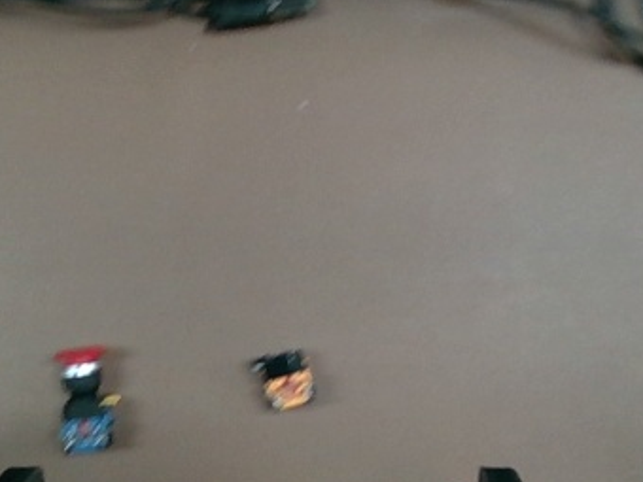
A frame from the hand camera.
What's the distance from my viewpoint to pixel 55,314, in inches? around 23.0 inches
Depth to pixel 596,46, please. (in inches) around 24.7 inches
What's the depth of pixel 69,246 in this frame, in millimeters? around 592 millimeters
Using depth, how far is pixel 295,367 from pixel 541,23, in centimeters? around 35.8 centimeters
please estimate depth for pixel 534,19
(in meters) around 0.626 meters
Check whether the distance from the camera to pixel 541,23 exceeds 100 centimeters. no
